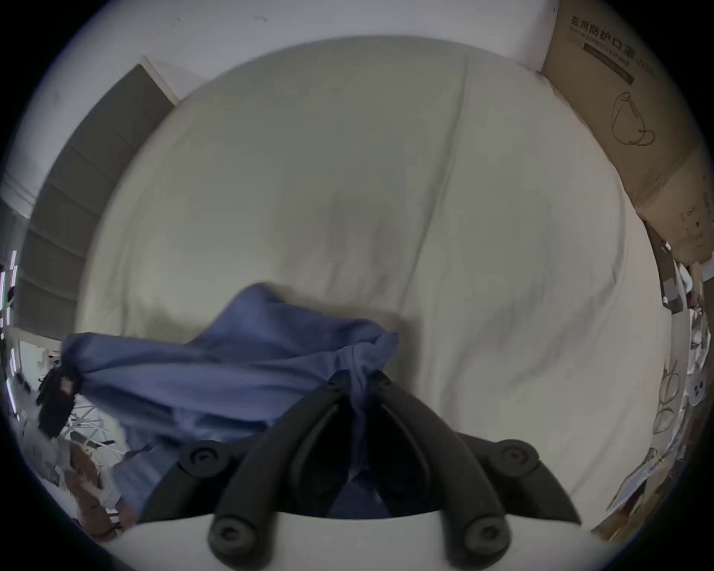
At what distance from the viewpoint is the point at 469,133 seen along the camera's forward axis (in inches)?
6.52

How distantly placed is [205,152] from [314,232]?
25.9cm

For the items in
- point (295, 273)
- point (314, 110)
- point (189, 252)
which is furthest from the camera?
point (314, 110)

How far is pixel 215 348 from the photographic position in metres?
0.140

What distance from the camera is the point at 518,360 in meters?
0.115

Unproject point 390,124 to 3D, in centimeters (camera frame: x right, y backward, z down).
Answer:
(3.5, -17.8, -16.9)

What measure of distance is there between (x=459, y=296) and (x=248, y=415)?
0.174 metres

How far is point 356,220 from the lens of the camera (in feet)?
0.505

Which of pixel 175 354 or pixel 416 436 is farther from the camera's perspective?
pixel 175 354

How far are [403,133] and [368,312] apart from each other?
17.8 centimetres

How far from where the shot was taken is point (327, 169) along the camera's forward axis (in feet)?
0.559

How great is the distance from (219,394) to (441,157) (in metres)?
0.276

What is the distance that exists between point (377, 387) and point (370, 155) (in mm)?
183

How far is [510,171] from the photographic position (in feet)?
0.491

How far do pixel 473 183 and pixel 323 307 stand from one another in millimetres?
160

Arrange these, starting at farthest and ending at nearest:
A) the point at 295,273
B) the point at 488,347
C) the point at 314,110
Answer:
the point at 314,110 → the point at 295,273 → the point at 488,347

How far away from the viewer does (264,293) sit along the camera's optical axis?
5.78 inches

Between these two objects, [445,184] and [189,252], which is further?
[189,252]

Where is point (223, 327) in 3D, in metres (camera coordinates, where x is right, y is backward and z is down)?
(-0.107, -0.145, 0.033)

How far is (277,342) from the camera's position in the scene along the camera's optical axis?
137 millimetres

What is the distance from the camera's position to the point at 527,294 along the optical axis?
124mm

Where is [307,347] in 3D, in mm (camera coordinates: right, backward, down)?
(-33, -135, 41)
